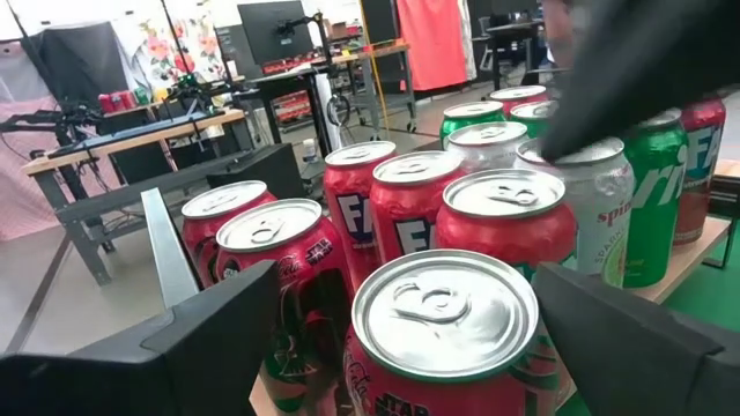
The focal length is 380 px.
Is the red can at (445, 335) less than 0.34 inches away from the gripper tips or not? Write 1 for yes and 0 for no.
0
